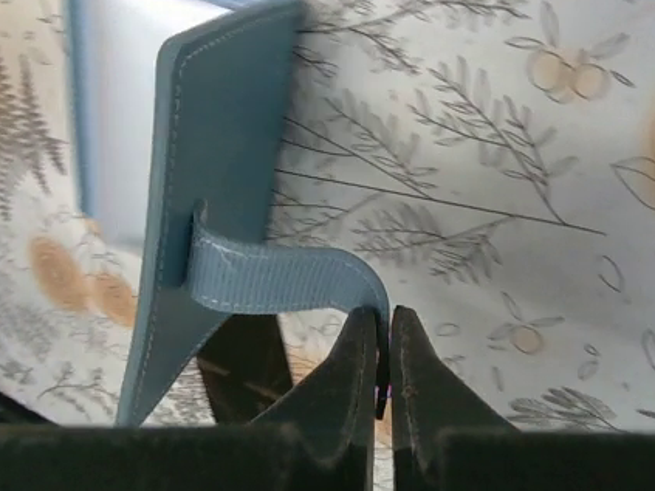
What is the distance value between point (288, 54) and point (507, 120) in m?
0.066

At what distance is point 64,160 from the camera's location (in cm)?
26.6

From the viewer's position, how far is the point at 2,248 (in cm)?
32.6

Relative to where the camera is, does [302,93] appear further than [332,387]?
Yes

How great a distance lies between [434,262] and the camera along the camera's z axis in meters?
0.181

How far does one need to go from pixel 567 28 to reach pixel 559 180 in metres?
0.037

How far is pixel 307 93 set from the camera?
18.3 cm

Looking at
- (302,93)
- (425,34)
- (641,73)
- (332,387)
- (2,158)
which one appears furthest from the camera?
(2,158)

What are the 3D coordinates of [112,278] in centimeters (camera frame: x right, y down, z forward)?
(-9.5, 1.4, 28.1)

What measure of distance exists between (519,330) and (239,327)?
11.5cm

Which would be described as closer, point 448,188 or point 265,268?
point 265,268

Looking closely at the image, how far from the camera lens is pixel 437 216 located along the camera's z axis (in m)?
0.174

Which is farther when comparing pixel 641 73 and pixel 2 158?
pixel 2 158

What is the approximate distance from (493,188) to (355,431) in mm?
101

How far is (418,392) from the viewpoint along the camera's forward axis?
3.60 inches

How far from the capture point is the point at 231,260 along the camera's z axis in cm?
14.4

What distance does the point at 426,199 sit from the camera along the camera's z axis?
0.174 metres

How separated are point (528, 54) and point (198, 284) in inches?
3.80

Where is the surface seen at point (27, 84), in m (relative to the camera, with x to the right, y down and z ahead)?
(-0.121, -0.065, 0.259)

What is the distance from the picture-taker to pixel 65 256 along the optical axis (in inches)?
11.64

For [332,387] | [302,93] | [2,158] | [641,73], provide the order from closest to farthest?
[332,387]
[641,73]
[302,93]
[2,158]

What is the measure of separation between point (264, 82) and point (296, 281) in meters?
0.057

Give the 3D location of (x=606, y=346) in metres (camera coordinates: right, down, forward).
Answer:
(0.077, 0.028, 0.160)
